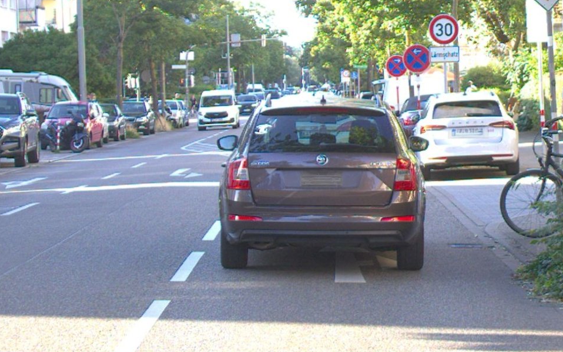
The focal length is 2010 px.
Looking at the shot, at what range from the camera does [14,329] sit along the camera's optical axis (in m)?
12.8

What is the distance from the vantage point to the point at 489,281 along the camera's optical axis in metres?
16.3

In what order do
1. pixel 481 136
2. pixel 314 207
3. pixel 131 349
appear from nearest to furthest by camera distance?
pixel 131 349 < pixel 314 207 < pixel 481 136

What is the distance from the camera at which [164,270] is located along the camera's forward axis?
1716 cm

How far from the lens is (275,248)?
1622 cm

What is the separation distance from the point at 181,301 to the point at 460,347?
2.99m

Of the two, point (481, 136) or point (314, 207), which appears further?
point (481, 136)

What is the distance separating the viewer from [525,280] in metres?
16.5

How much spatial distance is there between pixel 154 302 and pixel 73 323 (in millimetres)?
1386

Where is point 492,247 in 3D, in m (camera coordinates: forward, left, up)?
(19.98, -2.10, -0.71)

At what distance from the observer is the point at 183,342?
12.3 m

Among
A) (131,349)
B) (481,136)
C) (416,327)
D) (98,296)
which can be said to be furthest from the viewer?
(481,136)

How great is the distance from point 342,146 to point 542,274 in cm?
213

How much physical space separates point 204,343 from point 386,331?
140 centimetres

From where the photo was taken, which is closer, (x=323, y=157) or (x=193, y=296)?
(x=193, y=296)

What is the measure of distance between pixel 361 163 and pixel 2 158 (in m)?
29.4

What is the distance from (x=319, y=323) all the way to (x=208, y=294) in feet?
6.59

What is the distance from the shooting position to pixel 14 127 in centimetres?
4903

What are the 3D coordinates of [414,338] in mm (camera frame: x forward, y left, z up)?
(12657, -833, -1014)

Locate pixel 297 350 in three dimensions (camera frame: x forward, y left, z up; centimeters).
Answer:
(1187, -9, -102)

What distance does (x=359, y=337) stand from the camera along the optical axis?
1266cm

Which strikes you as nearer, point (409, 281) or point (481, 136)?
point (409, 281)

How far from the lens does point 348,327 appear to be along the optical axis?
1296 centimetres
